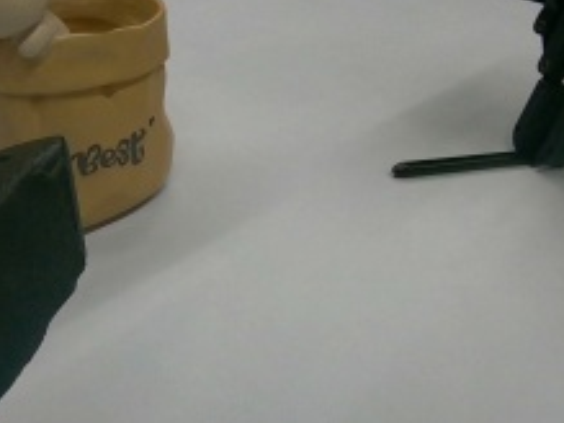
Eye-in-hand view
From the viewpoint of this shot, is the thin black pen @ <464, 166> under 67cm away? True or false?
true

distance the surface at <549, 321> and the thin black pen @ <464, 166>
Straight line: 10cm.

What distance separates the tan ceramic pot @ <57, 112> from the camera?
That's 19cm.

